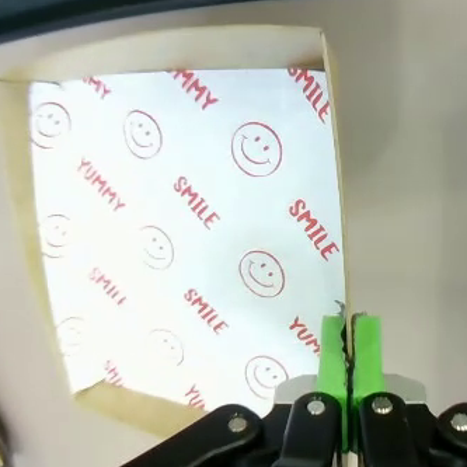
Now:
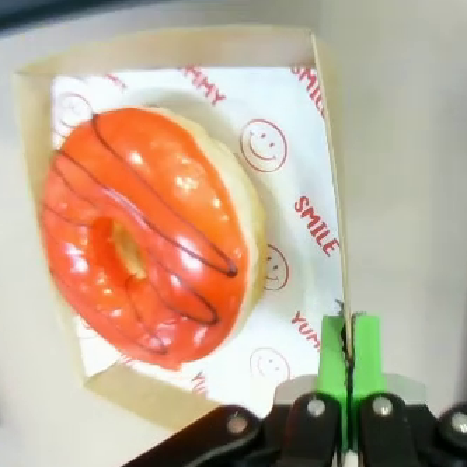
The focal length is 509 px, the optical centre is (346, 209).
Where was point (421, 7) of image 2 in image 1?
[423, 36]
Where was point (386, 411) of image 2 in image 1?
on the gripper
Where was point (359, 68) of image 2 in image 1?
[364, 99]
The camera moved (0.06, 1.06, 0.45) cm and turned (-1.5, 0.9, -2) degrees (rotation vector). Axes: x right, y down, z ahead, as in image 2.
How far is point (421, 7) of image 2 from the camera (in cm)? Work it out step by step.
Same point in image 1: (423, 36)
Lens distortion: too large to triangulate
Depth ≈ 28.4 cm
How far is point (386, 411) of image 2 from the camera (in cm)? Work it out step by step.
Same point in image 1: it moves with the camera, so can't triangulate
Depth ≈ 10.8 cm
